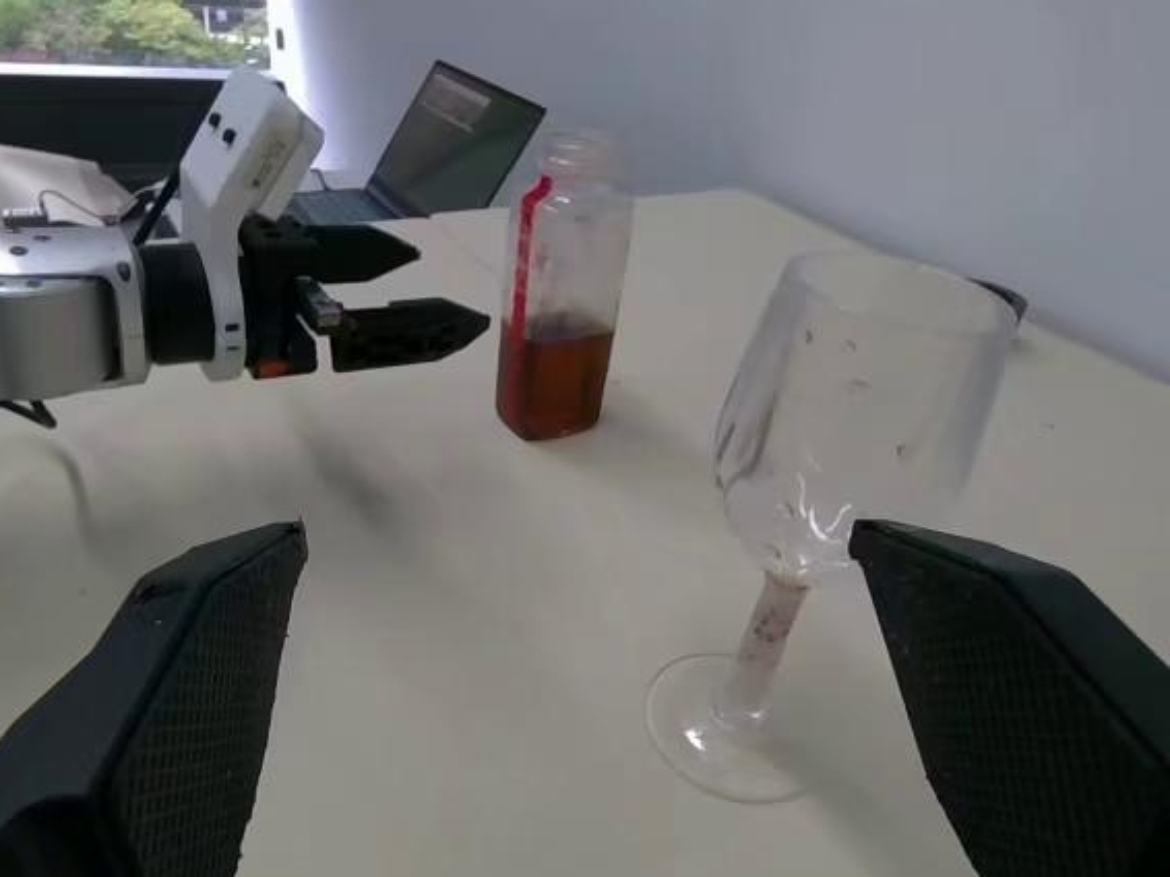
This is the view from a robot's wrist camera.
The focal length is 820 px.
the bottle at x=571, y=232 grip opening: 6 cm
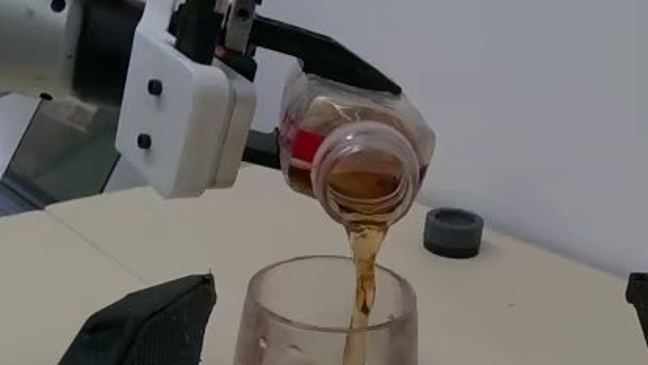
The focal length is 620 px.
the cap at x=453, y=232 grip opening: 6 cm
